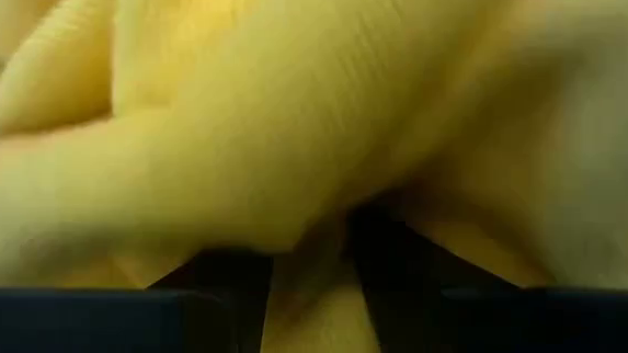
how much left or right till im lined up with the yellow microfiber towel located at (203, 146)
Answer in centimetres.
Left by 2.6cm
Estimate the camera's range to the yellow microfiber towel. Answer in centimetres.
6.9cm
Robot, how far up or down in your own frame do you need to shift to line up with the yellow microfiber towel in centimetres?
Up by 3.4cm
